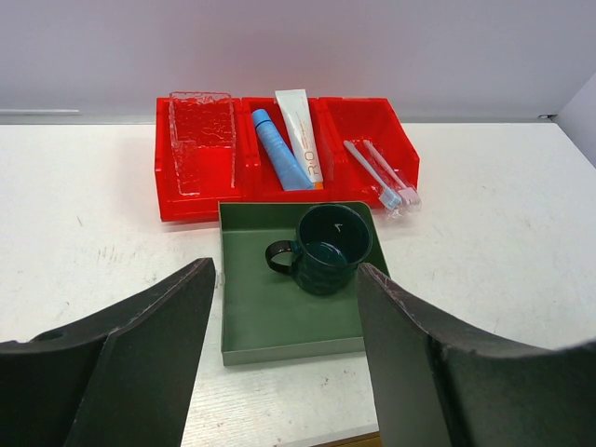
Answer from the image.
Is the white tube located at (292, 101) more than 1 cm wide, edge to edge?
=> yes
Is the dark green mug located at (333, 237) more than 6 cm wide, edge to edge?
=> yes
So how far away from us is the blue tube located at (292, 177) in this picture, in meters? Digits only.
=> 0.53
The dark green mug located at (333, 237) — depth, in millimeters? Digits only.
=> 481
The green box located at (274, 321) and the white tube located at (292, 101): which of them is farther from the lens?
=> white tube
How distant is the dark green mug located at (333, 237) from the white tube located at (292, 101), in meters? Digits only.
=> 0.22
